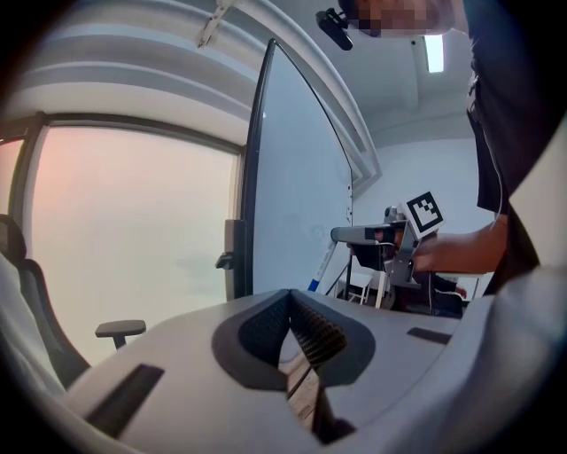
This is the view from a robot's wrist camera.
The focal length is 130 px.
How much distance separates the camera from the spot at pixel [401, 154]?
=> 1.64 m or so.
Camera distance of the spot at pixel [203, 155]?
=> Roughly 0.84 m from the viewpoint.
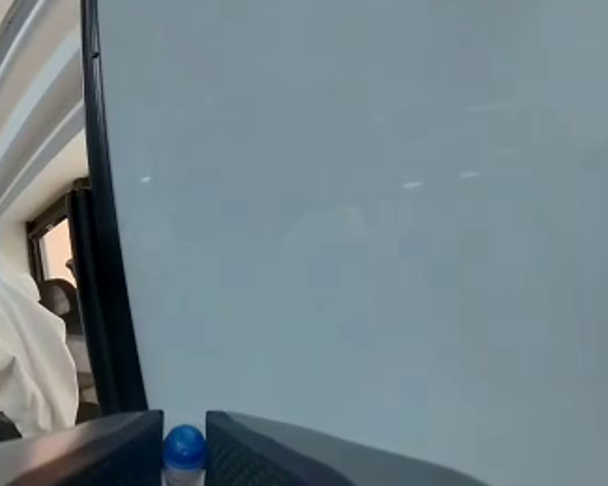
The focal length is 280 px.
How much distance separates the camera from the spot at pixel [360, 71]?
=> 0.14 m or so.
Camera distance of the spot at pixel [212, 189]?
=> Roughly 0.15 m from the viewpoint.
